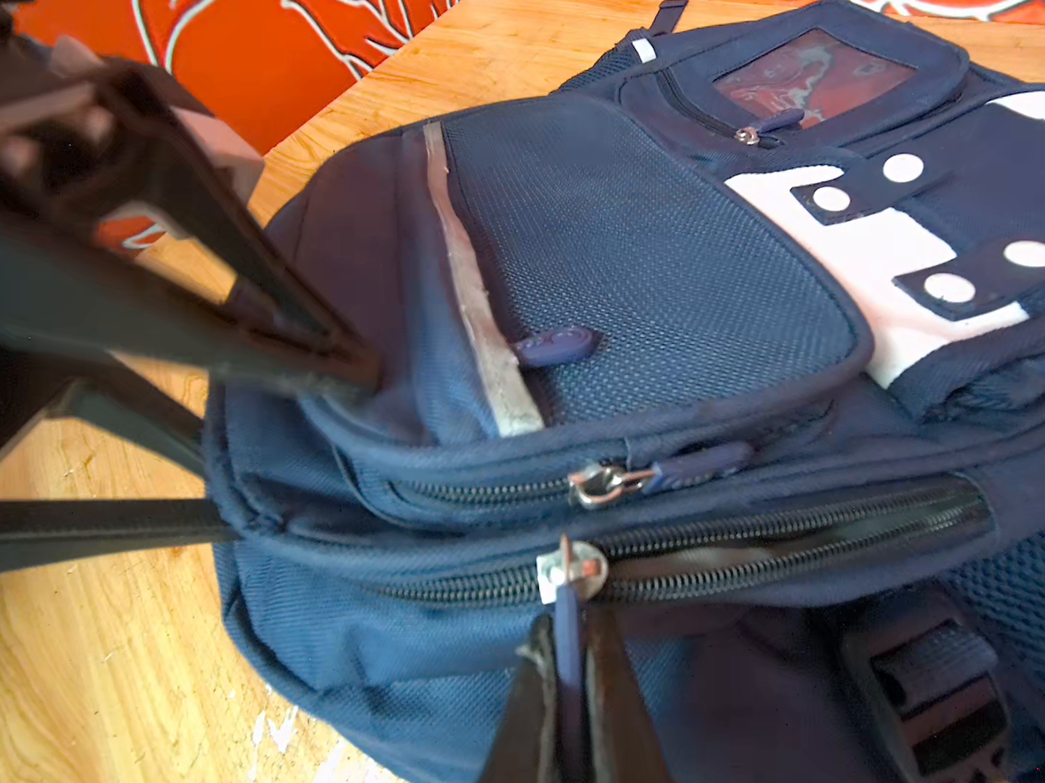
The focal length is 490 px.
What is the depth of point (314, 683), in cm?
13.2
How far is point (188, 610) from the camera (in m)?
0.266
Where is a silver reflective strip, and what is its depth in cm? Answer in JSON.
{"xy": [518, 419], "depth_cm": 11.3}
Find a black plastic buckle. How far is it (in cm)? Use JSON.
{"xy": [948, 736], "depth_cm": 12.0}
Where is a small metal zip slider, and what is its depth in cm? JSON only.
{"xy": [787, 118], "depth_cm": 25.5}
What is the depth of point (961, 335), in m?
0.134
